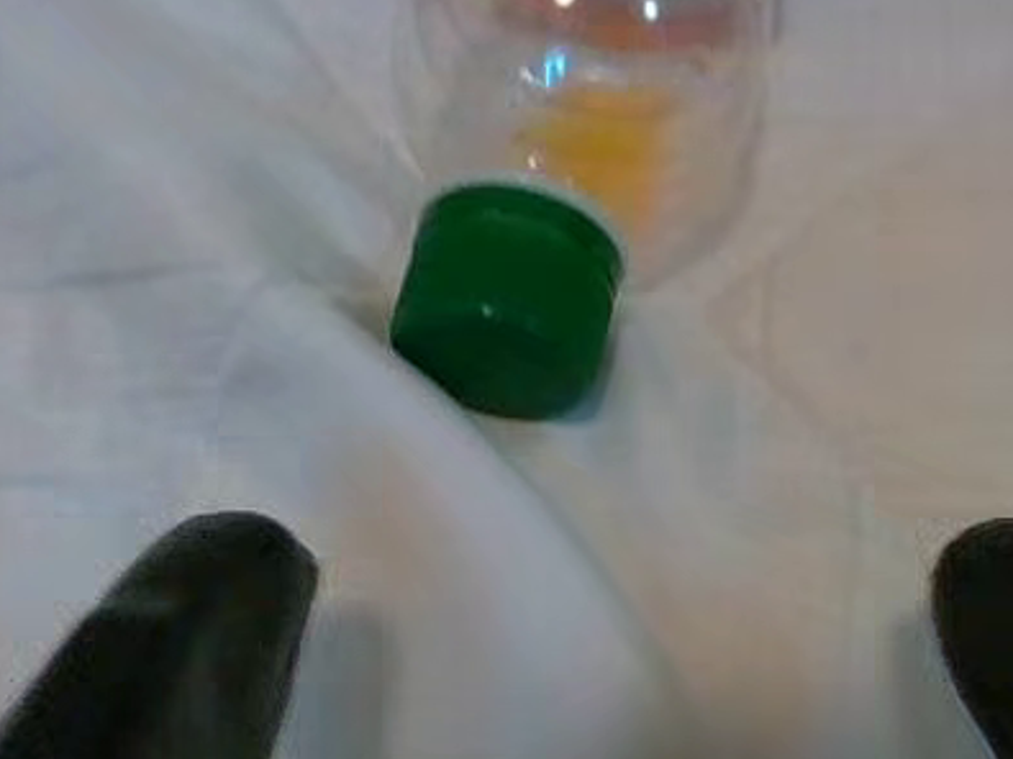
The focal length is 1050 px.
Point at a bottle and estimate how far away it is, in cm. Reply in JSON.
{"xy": [588, 29], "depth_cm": 17.1}
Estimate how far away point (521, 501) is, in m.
0.142
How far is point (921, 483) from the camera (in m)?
0.143
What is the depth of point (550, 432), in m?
0.148
